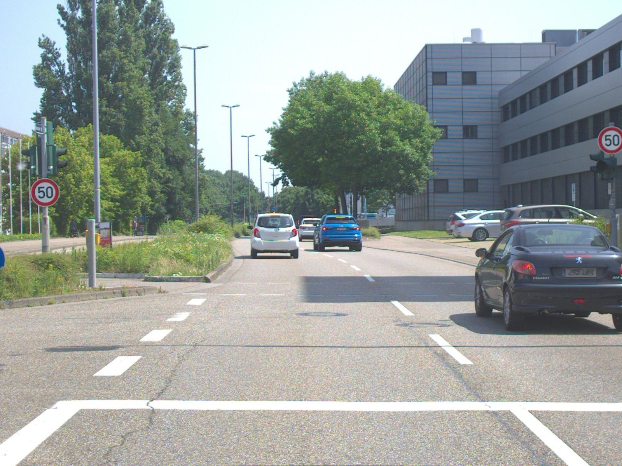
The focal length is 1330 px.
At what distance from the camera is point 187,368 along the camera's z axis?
12913 millimetres

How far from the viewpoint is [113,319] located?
19.2 metres

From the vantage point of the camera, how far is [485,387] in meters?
11.7

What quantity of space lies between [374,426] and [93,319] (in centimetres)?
1042

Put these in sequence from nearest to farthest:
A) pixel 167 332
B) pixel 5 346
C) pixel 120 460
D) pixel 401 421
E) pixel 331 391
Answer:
pixel 120 460, pixel 401 421, pixel 331 391, pixel 5 346, pixel 167 332

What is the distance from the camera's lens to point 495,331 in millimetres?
17386

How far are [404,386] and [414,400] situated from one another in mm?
946

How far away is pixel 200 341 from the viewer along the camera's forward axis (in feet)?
51.1

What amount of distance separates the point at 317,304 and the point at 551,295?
7.04 meters

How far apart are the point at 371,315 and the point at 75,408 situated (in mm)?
9851

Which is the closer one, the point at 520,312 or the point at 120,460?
the point at 120,460

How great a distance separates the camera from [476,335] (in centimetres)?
1662

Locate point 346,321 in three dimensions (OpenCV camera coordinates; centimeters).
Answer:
(51, 124, 1873)

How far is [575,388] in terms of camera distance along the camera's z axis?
458 inches

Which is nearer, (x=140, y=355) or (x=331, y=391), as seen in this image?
(x=331, y=391)

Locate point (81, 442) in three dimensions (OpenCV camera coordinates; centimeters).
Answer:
(-151, 137, 880)

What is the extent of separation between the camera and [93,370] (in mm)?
12847

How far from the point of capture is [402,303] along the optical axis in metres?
22.4

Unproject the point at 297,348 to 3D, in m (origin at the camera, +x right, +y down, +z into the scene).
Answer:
(-0.16, 1.29, 14.93)

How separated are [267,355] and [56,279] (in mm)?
9444

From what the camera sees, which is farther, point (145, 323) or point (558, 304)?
point (145, 323)

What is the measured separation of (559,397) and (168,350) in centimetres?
506

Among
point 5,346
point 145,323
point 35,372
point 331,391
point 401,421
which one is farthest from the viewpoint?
point 145,323
